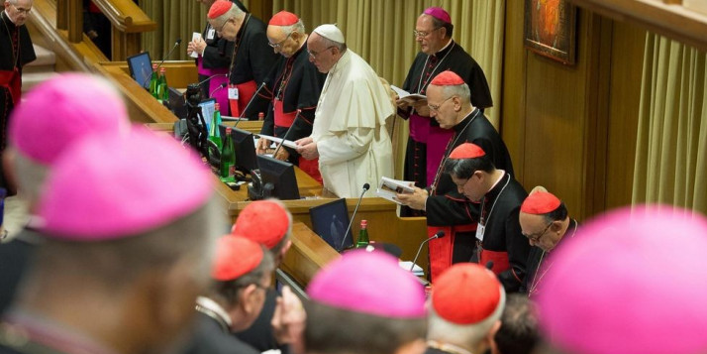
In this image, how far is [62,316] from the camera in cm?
214

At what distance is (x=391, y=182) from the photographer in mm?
12047

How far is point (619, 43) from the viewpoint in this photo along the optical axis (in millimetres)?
13606

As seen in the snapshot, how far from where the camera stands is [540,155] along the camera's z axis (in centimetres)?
1518

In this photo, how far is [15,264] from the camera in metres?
4.97

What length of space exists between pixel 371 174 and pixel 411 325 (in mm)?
11094

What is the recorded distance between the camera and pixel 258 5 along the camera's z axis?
22936mm

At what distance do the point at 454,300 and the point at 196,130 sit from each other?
29.7ft

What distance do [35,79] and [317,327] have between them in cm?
1730

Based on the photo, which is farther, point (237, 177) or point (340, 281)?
point (237, 177)

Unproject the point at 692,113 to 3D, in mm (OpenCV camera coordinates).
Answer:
(1668, -312, 11832)

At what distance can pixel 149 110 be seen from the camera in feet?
54.6

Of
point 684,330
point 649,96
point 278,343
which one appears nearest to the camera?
point 684,330

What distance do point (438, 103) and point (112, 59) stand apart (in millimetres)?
9109

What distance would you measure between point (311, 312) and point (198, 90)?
11.8 metres

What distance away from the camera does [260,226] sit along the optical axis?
722 centimetres

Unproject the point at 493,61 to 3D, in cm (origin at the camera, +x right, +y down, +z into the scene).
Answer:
(95, -78, 1630)

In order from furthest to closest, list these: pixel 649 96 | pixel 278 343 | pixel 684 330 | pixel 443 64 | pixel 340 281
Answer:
pixel 443 64 → pixel 649 96 → pixel 278 343 → pixel 340 281 → pixel 684 330

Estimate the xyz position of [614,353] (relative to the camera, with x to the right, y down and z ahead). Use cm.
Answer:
(21, 14, 190)

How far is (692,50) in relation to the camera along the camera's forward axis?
1180cm

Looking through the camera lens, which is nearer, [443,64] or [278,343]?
[278,343]

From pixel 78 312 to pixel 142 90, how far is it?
51.5ft

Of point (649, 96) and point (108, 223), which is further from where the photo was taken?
point (649, 96)
